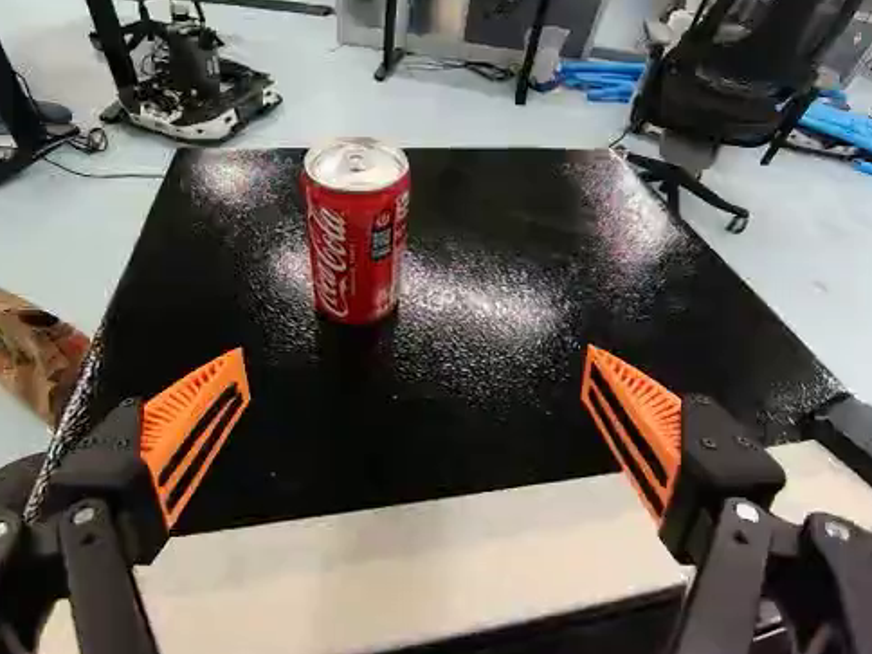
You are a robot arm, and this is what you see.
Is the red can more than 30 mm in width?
Yes.
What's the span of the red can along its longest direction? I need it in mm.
114 mm end to end.
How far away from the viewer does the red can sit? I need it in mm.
Around 233 mm.
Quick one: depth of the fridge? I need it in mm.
Depth: 235 mm.
